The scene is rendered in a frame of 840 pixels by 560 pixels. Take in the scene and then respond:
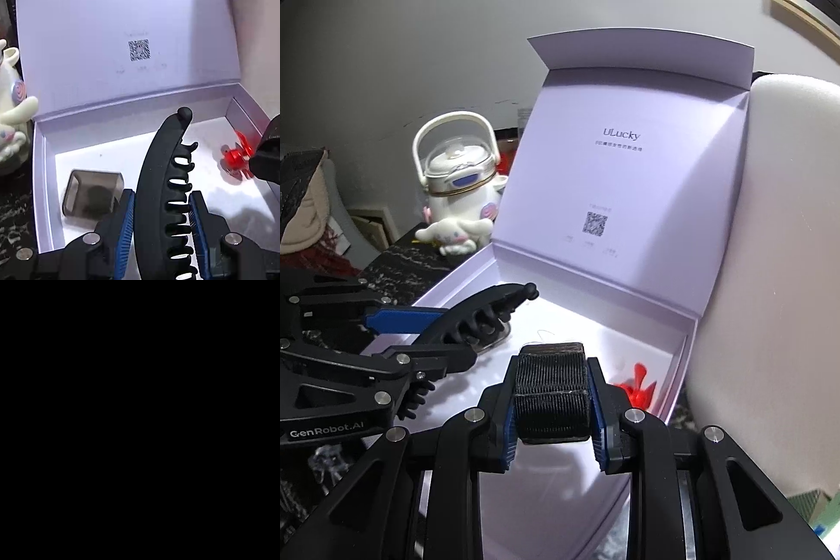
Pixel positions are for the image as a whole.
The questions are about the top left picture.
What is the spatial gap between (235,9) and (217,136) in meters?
0.150

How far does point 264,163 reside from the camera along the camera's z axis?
0.353 ft

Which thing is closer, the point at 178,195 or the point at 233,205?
the point at 178,195

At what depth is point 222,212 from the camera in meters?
0.196

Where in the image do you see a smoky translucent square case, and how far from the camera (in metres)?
[93,196], 0.173 metres

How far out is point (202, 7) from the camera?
0.197 meters

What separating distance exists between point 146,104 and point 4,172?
0.545 ft

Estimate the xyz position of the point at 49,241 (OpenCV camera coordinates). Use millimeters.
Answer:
(-68, 74, 145)

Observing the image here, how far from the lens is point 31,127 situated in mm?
199

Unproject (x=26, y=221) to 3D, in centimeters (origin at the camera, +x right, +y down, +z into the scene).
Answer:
(-11.6, 8.1, 19.4)

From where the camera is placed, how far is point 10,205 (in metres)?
0.204

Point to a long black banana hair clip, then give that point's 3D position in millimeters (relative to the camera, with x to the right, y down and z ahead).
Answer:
[166, 216], at (13, 38, 107)

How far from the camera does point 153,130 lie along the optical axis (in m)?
0.253

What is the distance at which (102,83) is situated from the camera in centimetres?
19.9

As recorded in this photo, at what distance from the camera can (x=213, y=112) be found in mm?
258

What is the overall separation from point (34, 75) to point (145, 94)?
107mm

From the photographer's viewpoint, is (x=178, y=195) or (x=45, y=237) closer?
(x=178, y=195)

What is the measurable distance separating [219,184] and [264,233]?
0.229 feet

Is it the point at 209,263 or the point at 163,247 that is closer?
the point at 209,263

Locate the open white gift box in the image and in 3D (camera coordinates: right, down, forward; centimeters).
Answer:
(40,183), at (-8.1, 3.5, 16.7)
